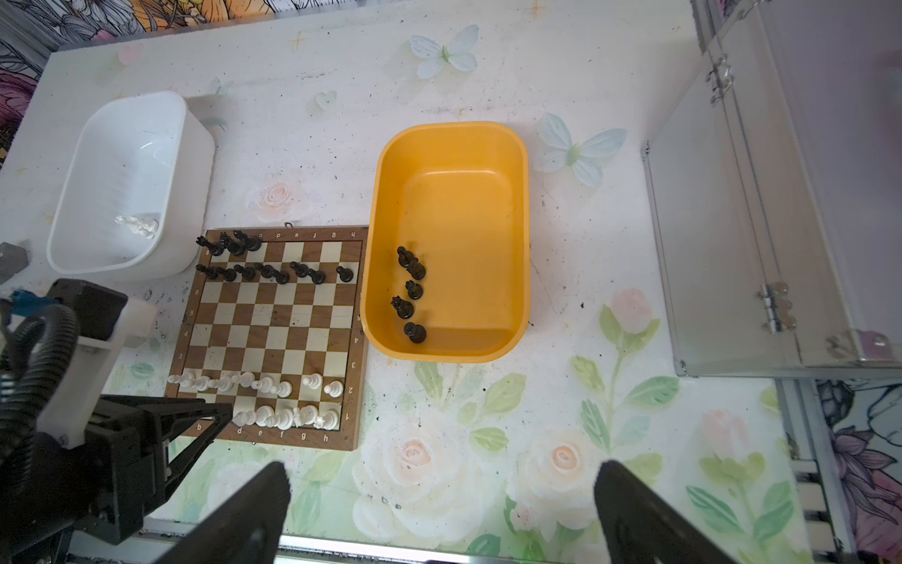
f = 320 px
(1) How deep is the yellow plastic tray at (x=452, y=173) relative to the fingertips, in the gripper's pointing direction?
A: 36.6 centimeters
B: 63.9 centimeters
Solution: A
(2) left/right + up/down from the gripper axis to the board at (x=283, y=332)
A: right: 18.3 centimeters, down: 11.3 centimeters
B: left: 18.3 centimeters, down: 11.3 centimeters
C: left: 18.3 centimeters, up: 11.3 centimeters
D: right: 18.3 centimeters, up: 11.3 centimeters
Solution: B
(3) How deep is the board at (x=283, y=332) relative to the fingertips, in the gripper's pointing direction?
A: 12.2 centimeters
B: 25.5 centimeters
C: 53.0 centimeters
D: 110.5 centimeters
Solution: B
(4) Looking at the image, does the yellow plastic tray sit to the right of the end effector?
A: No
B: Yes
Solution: B
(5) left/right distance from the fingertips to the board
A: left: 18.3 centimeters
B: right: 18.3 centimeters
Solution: A
